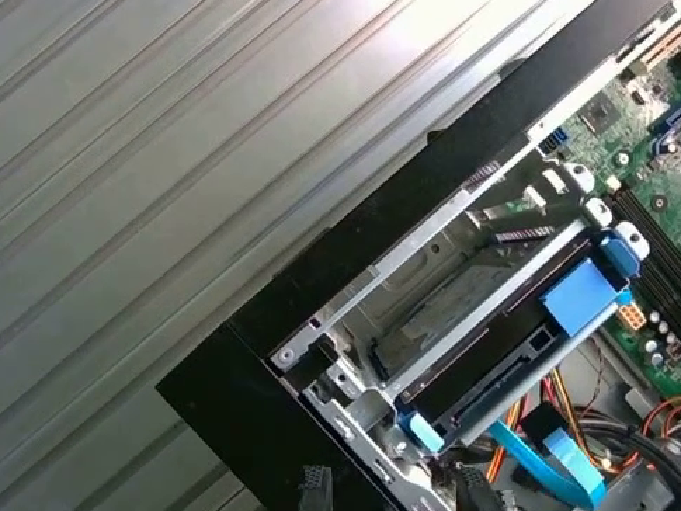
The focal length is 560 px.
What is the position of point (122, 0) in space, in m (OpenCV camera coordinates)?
(-0.142, -0.166, 0.371)

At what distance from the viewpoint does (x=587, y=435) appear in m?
0.331

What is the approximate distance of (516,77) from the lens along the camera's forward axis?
0.658 feet

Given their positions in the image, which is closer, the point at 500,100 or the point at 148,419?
the point at 500,100

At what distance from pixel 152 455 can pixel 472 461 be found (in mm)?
212

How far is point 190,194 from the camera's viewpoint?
0.372m

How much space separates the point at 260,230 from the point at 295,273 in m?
0.181

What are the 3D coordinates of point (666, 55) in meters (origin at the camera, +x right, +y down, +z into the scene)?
(0.211, -0.130, 0.352)

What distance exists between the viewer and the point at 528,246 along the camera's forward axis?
0.931ft

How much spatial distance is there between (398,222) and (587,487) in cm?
11.5

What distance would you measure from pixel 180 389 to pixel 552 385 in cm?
23.1

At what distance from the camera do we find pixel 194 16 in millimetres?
373

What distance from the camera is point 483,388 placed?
0.220 m

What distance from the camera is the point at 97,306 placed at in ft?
1.219

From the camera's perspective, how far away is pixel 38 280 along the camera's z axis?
37.0 centimetres

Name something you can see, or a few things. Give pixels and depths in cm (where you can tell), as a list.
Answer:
- cables (579, 475)
- disk (499, 351): 22.0 cm

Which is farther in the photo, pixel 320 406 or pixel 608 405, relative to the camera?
pixel 608 405

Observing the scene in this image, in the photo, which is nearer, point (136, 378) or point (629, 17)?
point (629, 17)
